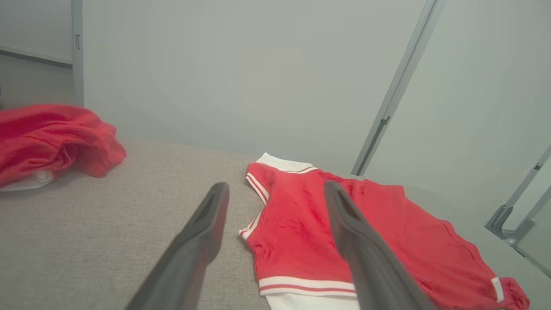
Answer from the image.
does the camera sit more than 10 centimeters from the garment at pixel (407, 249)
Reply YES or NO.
YES.

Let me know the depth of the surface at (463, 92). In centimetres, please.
87.4

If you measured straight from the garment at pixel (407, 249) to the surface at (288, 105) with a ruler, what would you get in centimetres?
57.6

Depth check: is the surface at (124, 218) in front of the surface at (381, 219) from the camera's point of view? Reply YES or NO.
YES.

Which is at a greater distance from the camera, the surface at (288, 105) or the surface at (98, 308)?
surface at (288, 105)

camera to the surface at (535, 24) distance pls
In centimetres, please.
79.7

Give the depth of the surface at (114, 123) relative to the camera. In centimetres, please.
74.1

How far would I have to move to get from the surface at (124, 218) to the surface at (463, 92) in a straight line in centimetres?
110.1

